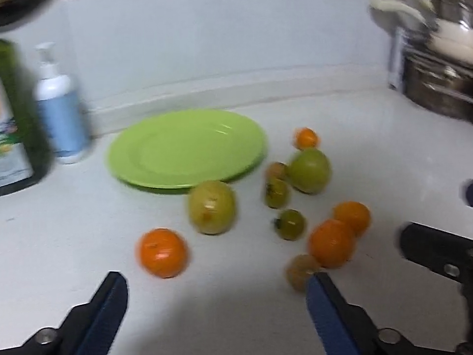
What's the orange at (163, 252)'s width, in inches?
approximately 1.8 inches

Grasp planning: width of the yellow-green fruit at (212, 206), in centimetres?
approximately 4.4 centimetres

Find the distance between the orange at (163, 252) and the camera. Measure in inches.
approximately 9.2 inches

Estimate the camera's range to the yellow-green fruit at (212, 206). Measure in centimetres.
approximately 26.3 centimetres

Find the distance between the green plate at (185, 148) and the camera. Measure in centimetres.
approximately 42.2 centimetres

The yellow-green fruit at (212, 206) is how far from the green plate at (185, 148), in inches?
approximately 7.1 inches

